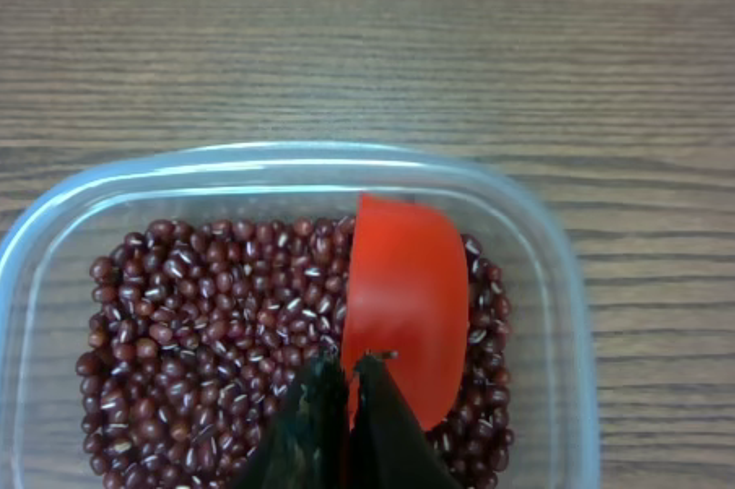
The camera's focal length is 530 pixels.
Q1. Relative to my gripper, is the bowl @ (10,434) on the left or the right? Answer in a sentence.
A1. To center on the bowl @ (10,434), the arm must translate left.

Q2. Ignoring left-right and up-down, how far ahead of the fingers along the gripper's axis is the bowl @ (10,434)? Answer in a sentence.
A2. In the pointing direction, the distance still to close between the jaws and the bowl @ (10,434) is 2.5 centimetres.

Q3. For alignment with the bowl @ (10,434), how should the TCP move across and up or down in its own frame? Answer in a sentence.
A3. To center the bowl @ (10,434) on the tool axis, the gripper moves 9.0 centimetres to the left and 4.2 centimetres down.

